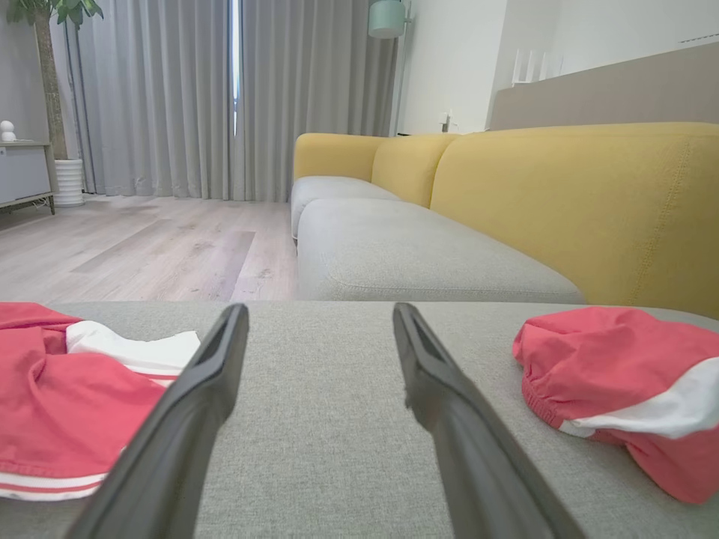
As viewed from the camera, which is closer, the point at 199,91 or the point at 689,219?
the point at 689,219

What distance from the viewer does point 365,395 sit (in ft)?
0.966

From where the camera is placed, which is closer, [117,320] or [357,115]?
[117,320]

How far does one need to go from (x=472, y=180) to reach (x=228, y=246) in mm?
1322

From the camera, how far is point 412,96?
303.4 centimetres

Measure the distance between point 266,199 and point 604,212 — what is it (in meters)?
3.228

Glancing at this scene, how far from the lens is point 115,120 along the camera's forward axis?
3157mm

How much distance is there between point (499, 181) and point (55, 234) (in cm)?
230.7

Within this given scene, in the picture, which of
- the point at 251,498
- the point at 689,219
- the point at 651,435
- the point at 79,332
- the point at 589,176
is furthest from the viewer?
the point at 589,176

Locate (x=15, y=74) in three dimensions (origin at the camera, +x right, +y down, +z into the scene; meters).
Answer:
(-2.464, -1.420, 2.329)

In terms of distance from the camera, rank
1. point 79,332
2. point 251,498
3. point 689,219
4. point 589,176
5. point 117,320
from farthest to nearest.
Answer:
point 589,176 > point 689,219 > point 117,320 > point 79,332 > point 251,498

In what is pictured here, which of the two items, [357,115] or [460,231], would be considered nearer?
[460,231]

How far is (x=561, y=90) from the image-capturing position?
1.434 m

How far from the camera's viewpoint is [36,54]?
253.6 cm

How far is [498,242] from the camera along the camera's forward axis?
1.096m

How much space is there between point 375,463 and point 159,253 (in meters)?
1.861

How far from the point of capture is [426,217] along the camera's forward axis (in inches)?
51.45

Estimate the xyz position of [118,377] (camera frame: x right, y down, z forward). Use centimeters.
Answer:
(-18.1, 8.2, 25.2)

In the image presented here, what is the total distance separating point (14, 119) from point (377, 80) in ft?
9.735

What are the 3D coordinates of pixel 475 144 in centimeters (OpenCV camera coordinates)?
(43.1, -46.6, 143.7)

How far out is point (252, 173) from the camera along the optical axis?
3.542m

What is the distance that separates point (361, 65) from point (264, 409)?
3765mm

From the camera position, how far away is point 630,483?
0.808ft
